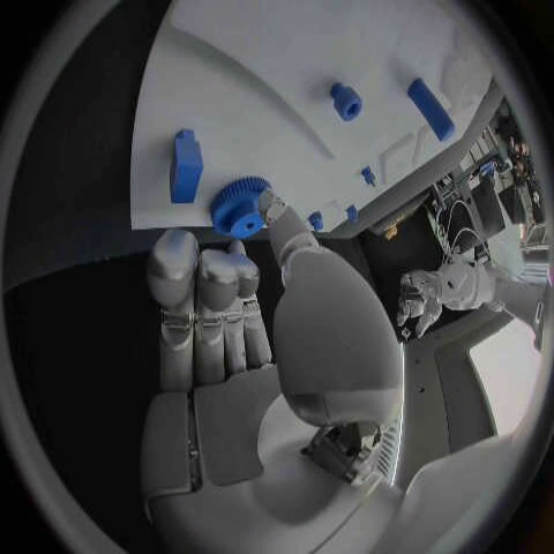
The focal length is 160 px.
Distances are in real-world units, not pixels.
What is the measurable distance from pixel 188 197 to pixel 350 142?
0.435ft

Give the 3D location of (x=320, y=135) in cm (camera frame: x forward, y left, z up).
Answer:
(8.9, -3.3, 7.9)

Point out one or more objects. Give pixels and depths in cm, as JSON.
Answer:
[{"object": "small blue block", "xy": [185, 165], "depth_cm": 5.2}, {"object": "gear", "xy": [240, 207], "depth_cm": 11.7}]

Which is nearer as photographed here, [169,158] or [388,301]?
[169,158]

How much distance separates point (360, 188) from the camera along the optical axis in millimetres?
212

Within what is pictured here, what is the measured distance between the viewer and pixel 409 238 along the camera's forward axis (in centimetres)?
200.3

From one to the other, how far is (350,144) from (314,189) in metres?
0.064

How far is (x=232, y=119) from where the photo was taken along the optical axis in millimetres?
66

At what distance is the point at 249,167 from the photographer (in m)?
0.104

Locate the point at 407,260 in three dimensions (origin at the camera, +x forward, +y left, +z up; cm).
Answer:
(207.4, -232.7, 22.3)

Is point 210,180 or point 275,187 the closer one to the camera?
point 210,180

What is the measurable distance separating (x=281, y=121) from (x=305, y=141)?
1.14 inches

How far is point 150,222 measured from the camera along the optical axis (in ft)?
0.323

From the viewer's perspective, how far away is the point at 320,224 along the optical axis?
230 mm

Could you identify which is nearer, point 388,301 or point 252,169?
point 252,169

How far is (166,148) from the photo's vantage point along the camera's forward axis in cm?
6.1

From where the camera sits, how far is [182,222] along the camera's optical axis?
121 mm

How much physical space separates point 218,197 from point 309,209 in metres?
0.141
